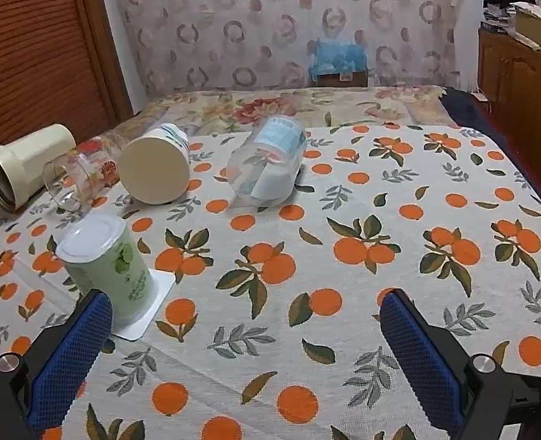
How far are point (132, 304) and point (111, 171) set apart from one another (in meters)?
0.210

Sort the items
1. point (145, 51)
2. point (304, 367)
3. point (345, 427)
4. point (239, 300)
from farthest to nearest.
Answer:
point (145, 51) → point (239, 300) → point (304, 367) → point (345, 427)

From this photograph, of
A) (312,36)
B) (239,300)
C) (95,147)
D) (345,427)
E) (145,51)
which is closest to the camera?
(345,427)

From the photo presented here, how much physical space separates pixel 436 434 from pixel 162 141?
301mm

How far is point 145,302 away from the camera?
20.9 centimetres

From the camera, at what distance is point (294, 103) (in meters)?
1.277

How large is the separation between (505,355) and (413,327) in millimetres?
121

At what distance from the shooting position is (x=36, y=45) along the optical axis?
0.824 m

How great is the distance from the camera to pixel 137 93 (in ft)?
7.240

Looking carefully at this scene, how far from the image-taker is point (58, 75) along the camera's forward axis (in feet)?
3.152

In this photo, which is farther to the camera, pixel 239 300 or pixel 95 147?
pixel 95 147

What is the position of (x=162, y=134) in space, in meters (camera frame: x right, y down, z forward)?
(-0.106, -0.084, 0.307)

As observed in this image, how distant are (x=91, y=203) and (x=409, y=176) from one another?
336mm

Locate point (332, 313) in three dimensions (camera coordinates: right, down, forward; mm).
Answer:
(38, 57, 196)

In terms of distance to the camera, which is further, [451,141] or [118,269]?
[451,141]

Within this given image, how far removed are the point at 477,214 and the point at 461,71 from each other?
6.993 feet

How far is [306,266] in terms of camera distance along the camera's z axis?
0.229m

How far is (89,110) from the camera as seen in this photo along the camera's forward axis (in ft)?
3.817

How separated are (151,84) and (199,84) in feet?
1.253

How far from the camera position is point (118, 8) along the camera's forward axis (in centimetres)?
180.9

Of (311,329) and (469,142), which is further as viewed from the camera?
(469,142)

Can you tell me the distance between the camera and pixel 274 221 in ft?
0.897

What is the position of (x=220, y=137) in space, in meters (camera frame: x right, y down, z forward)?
(-0.066, -0.109, 0.426)
